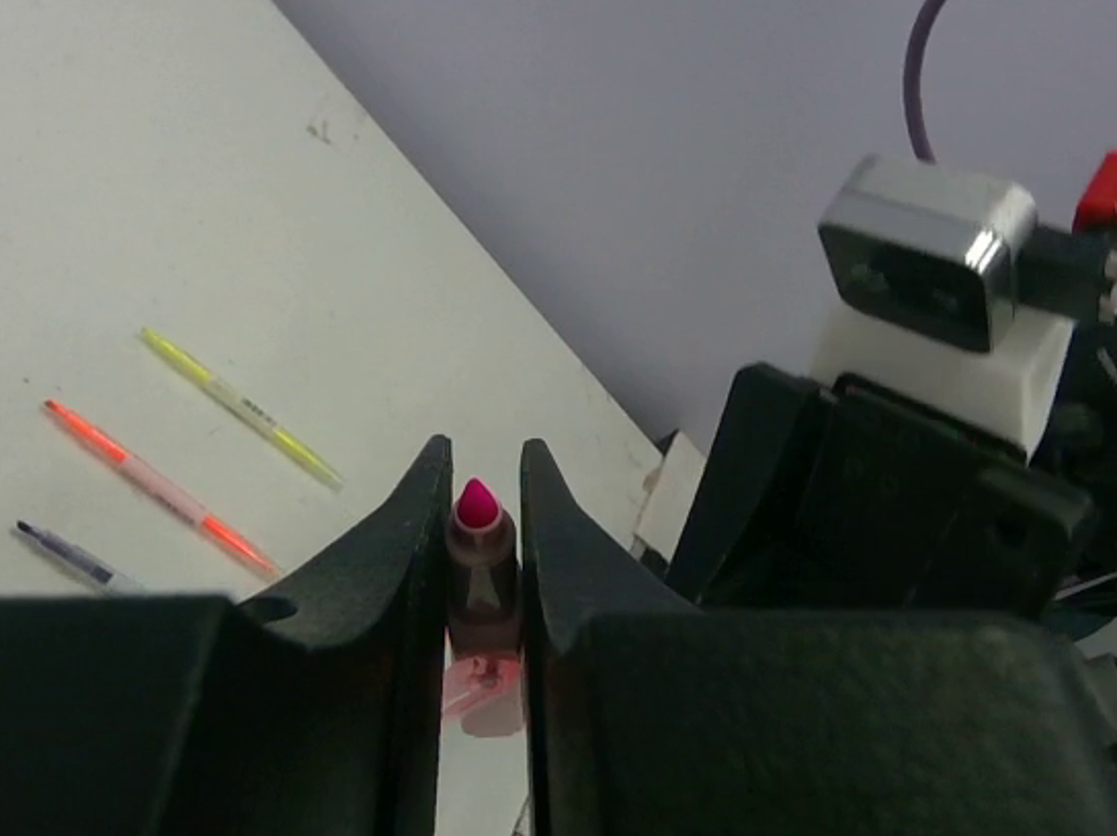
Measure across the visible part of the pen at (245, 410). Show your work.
Physical size: about 14.4 cm
Edges: (142, 330), (341, 485)
Size in pixels = sqrt((341 - 142)^2 + (485 - 330)^2) = 252 px
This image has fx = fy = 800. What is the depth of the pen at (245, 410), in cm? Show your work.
Depth = focal length * physical size / size in pixels = 800 * 14.4 / 252 = 45.7 cm
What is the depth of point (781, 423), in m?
0.206
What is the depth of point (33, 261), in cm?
42.4
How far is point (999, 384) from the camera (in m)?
0.187
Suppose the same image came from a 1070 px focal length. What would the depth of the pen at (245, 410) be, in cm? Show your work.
Depth = focal length * physical size / size in pixels = 1070 * 14.4 / 252 = 61.1 cm
